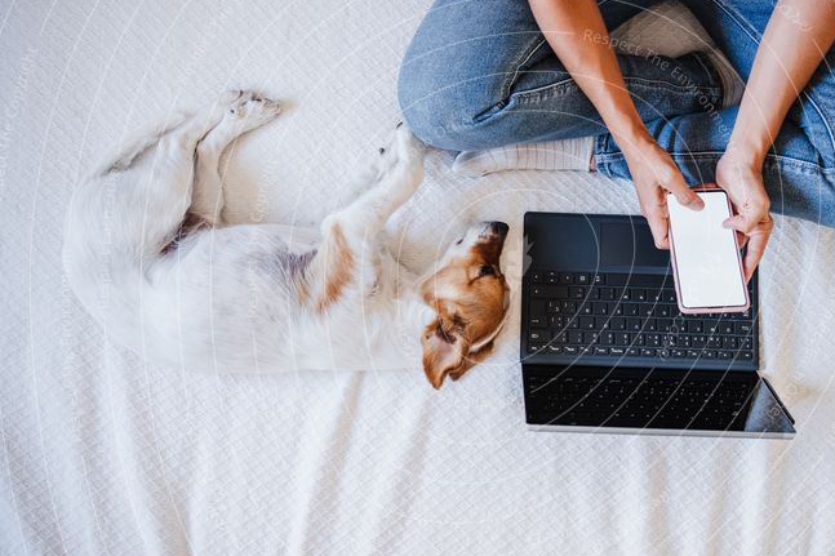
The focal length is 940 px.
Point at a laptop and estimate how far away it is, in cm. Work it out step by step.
Location: (631, 341)
Edges: (525, 266), (791, 436)
Span in the image = sqrt((791 - 525)**2 + (436 - 266)**2) = 316 px
True span ~ 37.9 cm
Depth = focal length * true span / span in the image = 940 * 37.9 / 316 = 112.7 cm
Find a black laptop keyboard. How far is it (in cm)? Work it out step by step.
Location: (627, 320)
Edges: (527, 305), (754, 338)
Span in the image = sqrt((754 - 527)**2 + (338 - 305)**2) = 229 px
True span ~ 27.7 cm
Depth = focal length * true span / span in the image = 940 * 27.7 / 229 = 113.7 cm
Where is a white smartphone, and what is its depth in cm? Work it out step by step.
Location: (706, 257)
Edges: (696, 191), (715, 312)
Span in the image = sqrt((715 - 696)**2 + (312 - 191)**2) = 122 px
True span ~ 14.0 cm
Depth = focal length * true span / span in the image = 940 * 14.0 / 122 = 107.9 cm
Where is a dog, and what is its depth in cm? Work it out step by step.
Location: (272, 270)
Edges: (67, 223), (505, 312)
Span in the image = sqrt((505 - 67)**2 + (312 - 223)**2) = 447 px
True span ~ 52.6 cm
Depth = focal length * true span / span in the image = 940 * 52.6 / 447 = 110.6 cm
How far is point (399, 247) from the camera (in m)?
1.162
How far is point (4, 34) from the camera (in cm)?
117.3
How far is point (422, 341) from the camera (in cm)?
110.1
